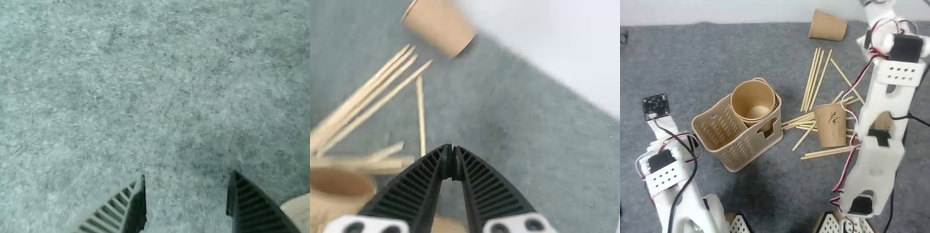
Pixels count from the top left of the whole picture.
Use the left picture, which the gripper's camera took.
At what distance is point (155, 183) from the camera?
0.547ft

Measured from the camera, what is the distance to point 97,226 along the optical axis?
0.307 ft

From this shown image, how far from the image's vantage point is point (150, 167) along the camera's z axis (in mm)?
167

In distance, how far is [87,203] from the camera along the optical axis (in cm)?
16.9

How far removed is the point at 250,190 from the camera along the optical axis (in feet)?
0.36

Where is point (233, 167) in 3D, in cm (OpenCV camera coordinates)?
(4.3, 2.8, 16.3)

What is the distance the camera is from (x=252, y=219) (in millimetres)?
94

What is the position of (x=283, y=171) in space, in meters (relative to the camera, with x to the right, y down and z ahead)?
(0.070, 0.030, 0.161)

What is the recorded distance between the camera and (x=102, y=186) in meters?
0.17

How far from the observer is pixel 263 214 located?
0.314 ft

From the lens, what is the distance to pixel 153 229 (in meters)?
0.17
